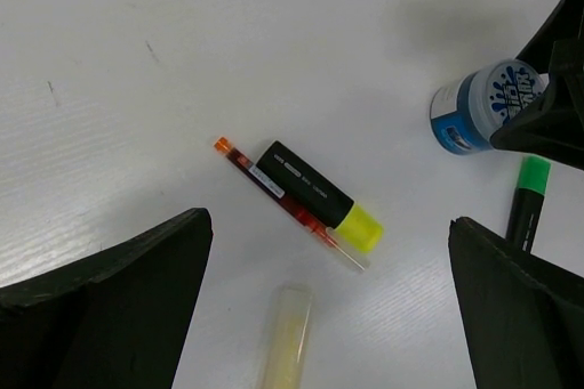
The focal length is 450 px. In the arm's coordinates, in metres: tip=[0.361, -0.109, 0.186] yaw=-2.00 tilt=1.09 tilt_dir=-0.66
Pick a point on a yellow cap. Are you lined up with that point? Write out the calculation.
Yellow cap: pixel (359, 228)
Going straight down, the gripper lands at: (235, 233)
Error right in the image: about 0.087 m
Error up in the image: about 0.006 m
Image right, in the arm's axes = (cos(yaw), sin(yaw)) = (cos(-2.00), sin(-2.00)) = (-0.416, -0.909)
Image up, in the arm's axes = (-sin(yaw), cos(yaw)) = (0.909, -0.416)
Move = error right * image right + error up * image up = 0.087 * (-0.416, -0.909) + 0.006 * (0.909, -0.416) = (-0.031, -0.082) m
Target = tip + move = (0.361, -0.109) + (-0.031, -0.082) = (0.330, -0.191) m
Distance to move = sqrt((-0.031)^2 + (-0.082)^2) = 0.088 m
Lined up (within 0.02 m)? 0.088 >= 0.02, so no
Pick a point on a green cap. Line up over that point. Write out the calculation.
Green cap: pixel (534, 168)
Going straight down, the gripper lands at: (235, 233)
Error right in the image: about 0.263 m
Error up in the image: about 0.064 m
Image right, in the arm's axes = (cos(yaw), sin(yaw)) = (cos(-2.00), sin(-2.00)) = (-0.416, -0.909)
Image up, in the arm's axes = (-sin(yaw), cos(yaw)) = (0.909, -0.416)
Move = error right * image right + error up * image up = 0.263 * (-0.416, -0.909) + 0.064 * (0.909, -0.416) = (-0.051, -0.266) m
Target = tip + move = (0.361, -0.109) + (-0.051, -0.266) = (0.310, -0.375) m
Distance to move = sqrt((-0.051)^2 + (-0.266)^2) = 0.271 m
Already lined up (within 0.02 m)? 0.271 >= 0.02, so no
